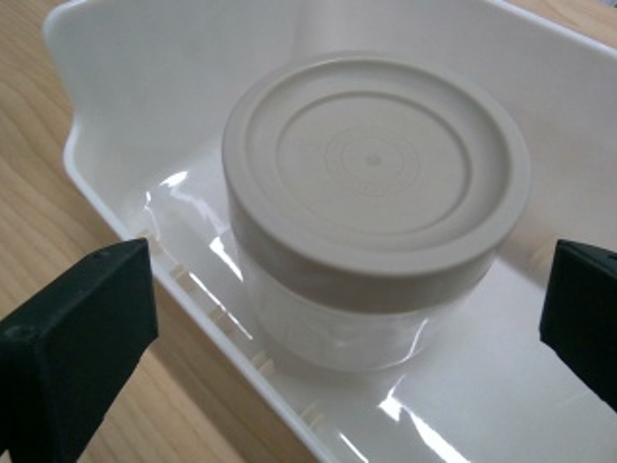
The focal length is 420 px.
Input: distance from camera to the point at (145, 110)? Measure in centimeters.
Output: 18.5 cm
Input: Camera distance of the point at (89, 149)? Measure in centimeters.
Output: 16.9 cm
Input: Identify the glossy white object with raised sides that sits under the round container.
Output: It is a white plastic tray or bin.
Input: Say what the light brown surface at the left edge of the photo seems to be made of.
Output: Wood or wood-effect laminate
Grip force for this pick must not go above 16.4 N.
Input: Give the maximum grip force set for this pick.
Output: The maximum grip force is 16.4 N.
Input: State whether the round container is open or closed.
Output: The round container is closed.
